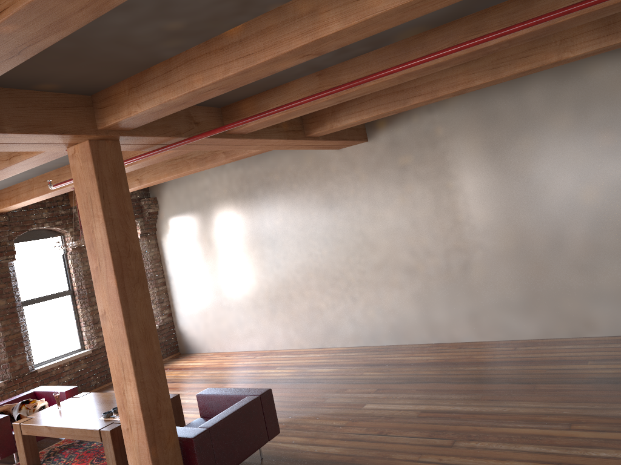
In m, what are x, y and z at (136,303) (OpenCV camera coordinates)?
(-1.37, 0.75, 4.24)

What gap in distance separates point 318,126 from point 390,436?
347cm

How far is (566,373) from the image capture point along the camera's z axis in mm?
5652

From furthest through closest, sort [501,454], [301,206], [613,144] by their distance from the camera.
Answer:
[301,206], [613,144], [501,454]

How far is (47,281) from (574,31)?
8.29 metres

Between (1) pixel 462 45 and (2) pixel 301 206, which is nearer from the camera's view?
(1) pixel 462 45

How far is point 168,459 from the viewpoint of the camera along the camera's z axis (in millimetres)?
4222

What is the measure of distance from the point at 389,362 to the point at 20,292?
5793mm

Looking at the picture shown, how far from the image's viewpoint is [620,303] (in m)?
6.46

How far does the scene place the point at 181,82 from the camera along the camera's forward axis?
357 centimetres

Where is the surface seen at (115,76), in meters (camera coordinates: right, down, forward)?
(-1.36, -0.92, 3.75)

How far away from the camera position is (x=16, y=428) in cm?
597

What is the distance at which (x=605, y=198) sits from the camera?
6.44 metres

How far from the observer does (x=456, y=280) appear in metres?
7.51

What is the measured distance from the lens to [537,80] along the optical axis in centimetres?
672

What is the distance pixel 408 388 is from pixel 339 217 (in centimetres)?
303

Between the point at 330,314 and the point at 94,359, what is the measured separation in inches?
160

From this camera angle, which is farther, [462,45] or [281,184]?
[281,184]

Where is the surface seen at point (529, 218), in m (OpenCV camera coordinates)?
(2.82, 0.14, 6.91)

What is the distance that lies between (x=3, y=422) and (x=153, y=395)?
316cm

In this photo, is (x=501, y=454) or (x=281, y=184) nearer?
(x=501, y=454)

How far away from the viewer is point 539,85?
6.70m

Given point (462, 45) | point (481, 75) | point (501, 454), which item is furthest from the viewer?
point (481, 75)
